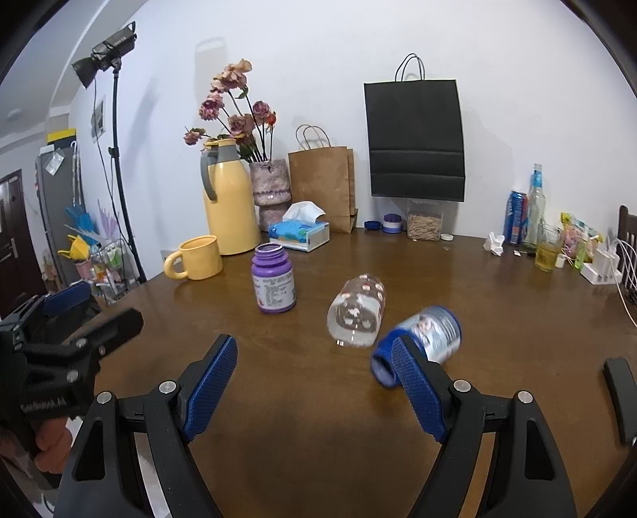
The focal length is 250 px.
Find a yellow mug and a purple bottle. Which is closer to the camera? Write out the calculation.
Yellow mug: pixel (200, 254), depth ≈ 48.4 cm
Purple bottle: pixel (273, 275), depth ≈ 34.5 cm
Comparison: 34.5 < 48.4
Answer: purple bottle
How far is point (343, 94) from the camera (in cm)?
61.6
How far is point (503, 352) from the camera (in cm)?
23.9
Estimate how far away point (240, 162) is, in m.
0.583
